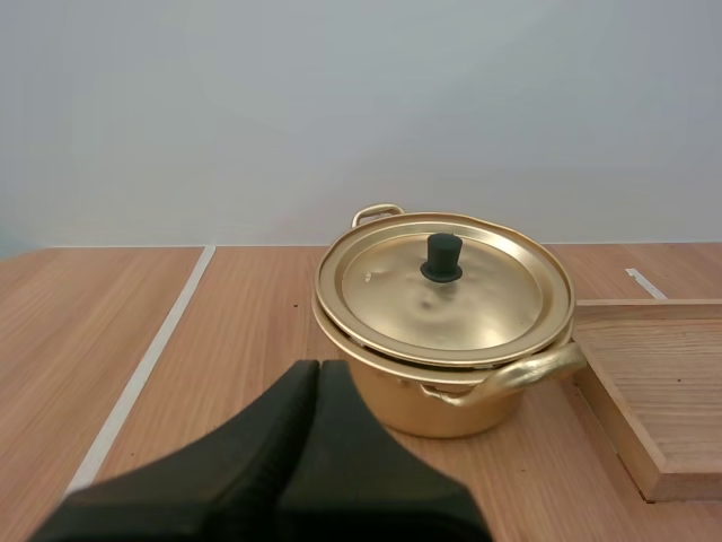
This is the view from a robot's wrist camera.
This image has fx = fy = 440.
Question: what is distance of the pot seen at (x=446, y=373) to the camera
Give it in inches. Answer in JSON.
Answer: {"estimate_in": 8.9}

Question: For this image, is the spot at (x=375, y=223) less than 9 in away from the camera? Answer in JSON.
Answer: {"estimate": false}

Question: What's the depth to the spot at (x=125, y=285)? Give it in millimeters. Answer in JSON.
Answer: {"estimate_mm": 424}

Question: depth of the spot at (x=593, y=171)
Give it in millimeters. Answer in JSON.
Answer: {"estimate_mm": 464}

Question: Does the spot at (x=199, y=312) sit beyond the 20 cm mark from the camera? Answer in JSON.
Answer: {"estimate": true}

